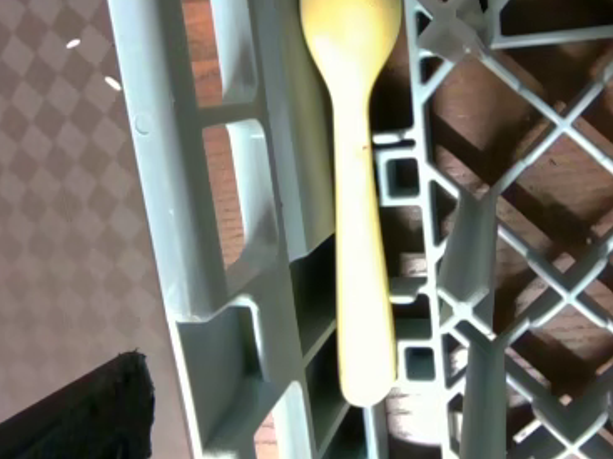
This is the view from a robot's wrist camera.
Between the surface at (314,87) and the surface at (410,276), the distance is 8.0 centimeters.
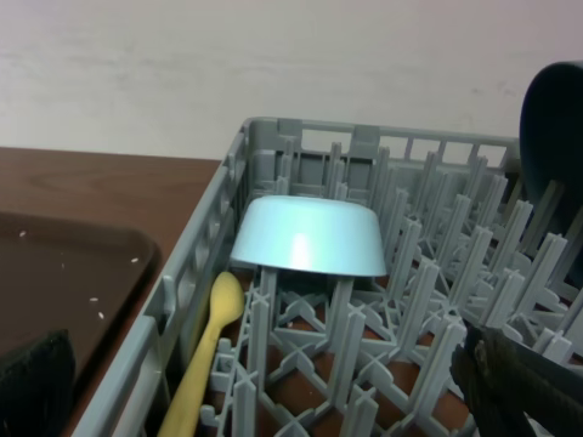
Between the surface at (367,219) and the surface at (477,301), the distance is 15.1 centimeters.
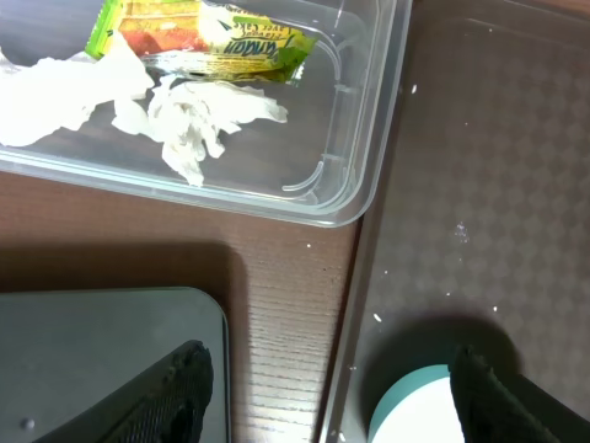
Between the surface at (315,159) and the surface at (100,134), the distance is 13.8 centimeters.
